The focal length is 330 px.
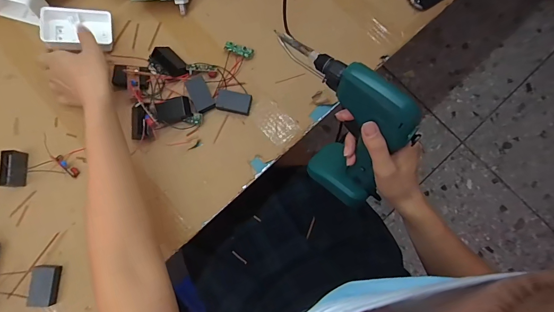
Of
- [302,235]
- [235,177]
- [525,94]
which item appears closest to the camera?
[235,177]

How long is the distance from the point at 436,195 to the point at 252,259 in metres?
0.880

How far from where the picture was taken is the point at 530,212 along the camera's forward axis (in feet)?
4.028

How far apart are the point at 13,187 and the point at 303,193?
439 millimetres

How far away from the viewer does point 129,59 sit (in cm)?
49.7

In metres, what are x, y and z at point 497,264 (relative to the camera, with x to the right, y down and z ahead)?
(0.806, 0.396, 1.202)

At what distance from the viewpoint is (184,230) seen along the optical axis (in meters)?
0.462

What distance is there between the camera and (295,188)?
0.585 metres

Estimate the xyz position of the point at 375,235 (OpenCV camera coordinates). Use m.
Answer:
(0.184, 0.148, 0.615)

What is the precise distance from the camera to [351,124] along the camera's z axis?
37.2 centimetres

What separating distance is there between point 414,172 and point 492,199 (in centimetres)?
107.2

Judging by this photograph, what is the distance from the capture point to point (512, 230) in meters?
1.203

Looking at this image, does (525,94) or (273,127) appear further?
(525,94)

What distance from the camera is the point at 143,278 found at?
0.330 m

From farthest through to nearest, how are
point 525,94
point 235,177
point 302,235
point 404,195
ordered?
point 525,94 > point 302,235 > point 235,177 > point 404,195

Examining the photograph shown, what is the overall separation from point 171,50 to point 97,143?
0.621 ft

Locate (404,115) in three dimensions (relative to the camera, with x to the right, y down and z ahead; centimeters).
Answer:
(12.1, -3.8, 31.0)

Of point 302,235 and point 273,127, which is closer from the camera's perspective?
point 273,127

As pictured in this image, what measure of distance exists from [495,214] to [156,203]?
124.0 cm

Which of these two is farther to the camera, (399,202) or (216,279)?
(216,279)

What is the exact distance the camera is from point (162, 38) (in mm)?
504

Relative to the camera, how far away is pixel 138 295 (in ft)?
1.034

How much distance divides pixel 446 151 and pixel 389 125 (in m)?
1.055
